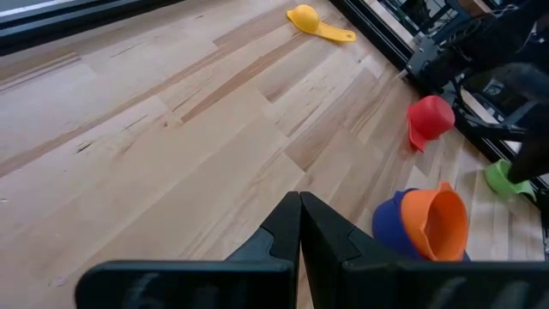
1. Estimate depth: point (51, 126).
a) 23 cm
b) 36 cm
a)
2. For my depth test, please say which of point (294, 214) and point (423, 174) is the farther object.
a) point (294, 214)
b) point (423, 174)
b)
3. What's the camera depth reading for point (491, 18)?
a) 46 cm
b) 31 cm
a)
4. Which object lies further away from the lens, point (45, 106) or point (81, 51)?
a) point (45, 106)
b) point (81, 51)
b)
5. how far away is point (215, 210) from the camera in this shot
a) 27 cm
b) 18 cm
a)
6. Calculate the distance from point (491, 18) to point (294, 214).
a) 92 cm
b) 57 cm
b)
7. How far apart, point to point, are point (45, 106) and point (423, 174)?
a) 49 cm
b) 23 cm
a)
